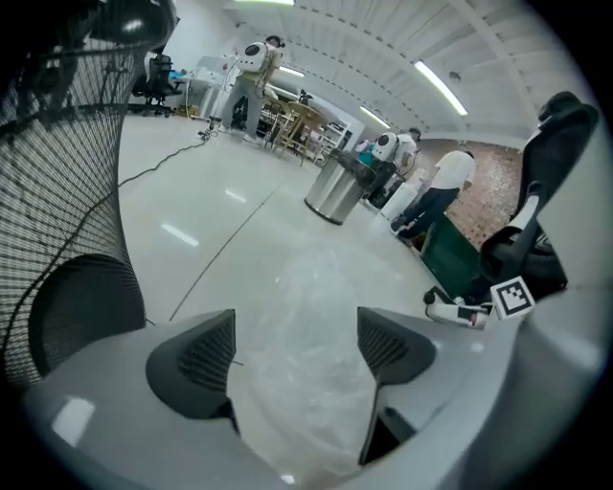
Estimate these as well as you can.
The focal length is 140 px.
depth of the surface at column 420, row 312
Report lengths in centimetres. Reply in plain English.
=> The camera is 48.1 centimeters from the surface at column 420, row 312.
Work out how far the surface at column 282, row 252 is from the surface at column 420, row 312. Report lengths in centimetres. Reply in plain English.
=> Around 62.7 centimeters, point to point.
What is the distance between the camera and the surface at column 419, row 190, in centimetres? Reply in plain English.
=> Maybe 242.2 centimeters.
